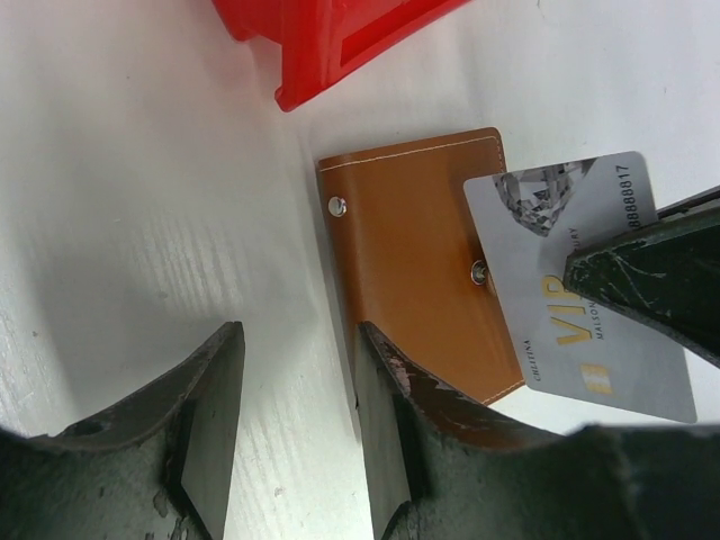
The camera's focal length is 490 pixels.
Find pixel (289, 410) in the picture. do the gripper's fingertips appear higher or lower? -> Higher
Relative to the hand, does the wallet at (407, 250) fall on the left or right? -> Right
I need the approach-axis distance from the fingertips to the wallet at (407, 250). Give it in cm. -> Around 3.2 centimetres
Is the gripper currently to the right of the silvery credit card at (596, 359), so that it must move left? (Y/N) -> N
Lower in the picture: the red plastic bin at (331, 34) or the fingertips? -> The fingertips
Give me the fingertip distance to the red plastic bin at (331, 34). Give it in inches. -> Around 3.3 inches
